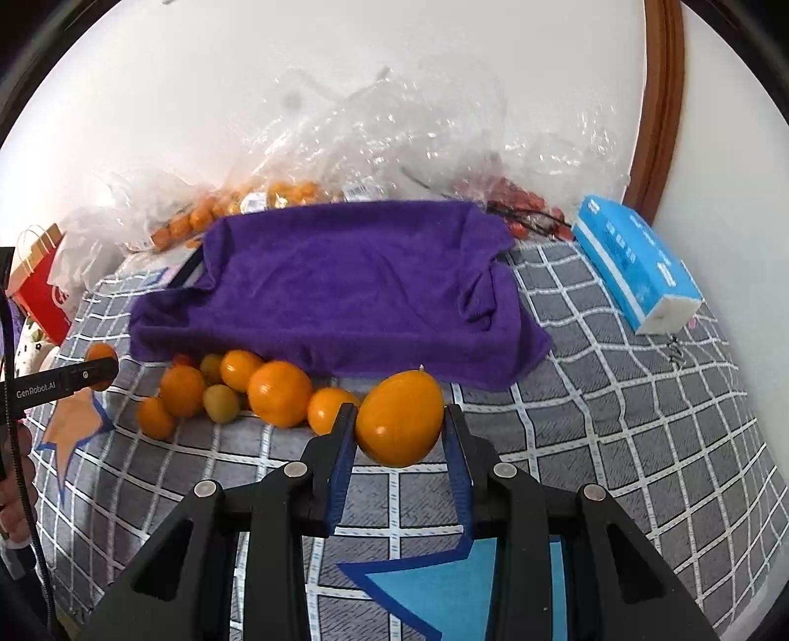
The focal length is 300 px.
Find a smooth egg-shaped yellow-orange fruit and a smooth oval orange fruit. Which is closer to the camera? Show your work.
Smooth egg-shaped yellow-orange fruit: at (401, 417), depth ≈ 10.0 cm
Smooth oval orange fruit: at (324, 404), depth ≈ 16.9 cm
Comparison: 10.0 < 16.9
Closer: smooth egg-shaped yellow-orange fruit
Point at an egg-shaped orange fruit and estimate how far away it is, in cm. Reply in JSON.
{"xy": [280, 390], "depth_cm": 16.9}
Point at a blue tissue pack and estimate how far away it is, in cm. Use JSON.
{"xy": [656, 292], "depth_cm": 18.4}
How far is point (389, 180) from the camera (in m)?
0.332
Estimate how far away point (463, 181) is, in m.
0.318
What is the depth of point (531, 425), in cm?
17.0
